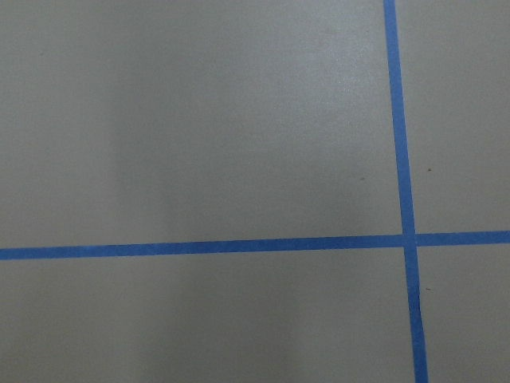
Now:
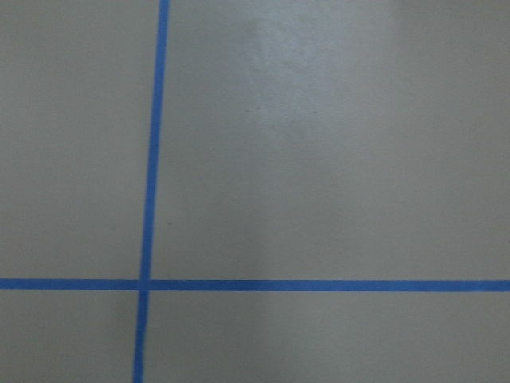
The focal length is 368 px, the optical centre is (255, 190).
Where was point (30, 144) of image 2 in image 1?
[255, 94]
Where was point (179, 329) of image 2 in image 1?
[457, 289]
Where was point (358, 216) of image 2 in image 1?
out of view
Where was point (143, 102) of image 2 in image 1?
[377, 40]
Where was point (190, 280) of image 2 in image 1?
[462, 232]
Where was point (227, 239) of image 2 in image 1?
[500, 183]
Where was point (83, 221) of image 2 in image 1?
[326, 173]
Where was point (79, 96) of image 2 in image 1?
[304, 39]
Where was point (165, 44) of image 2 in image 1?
out of view
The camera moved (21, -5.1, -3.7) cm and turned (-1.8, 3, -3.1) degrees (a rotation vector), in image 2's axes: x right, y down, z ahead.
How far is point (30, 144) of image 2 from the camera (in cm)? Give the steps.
Match in image 1: (255, 94)
Lens distortion: small
Corrected for the turn = (255, 94) rotated by (1.8, -3, 3.1) degrees = (241, 81)
Disparity in x = 241 - 30 = 211 px
Pixels from centre = 241 - 255 = -14 px
Depth = (focal length × move right - pixels from centre × move ahead) / disparity = (368 × 21 - (-14) × (-3.7)) / 211 = (7728 - 51.8) / 211 = 7676.2 / 211 = 36.4 cm
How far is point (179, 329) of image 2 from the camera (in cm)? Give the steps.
Match in image 1: (457, 289)
Lens distortion: small
Corrected for the turn = (457, 289) rotated by (1.8, -3, 3.1) degrees = (426, 284)
Disparity in x = 426 - 179 = 247 px
Pixels from centre = 426 - 255 = 171 px
Depth = (focal length × move right - pixels from centre × move ahead) / disparity = (368 × 21 - 171 × (-3.7)) / 247 = (7728 - (-632.7)) / 247 = 8360.7 / 247 = 33.8 cm
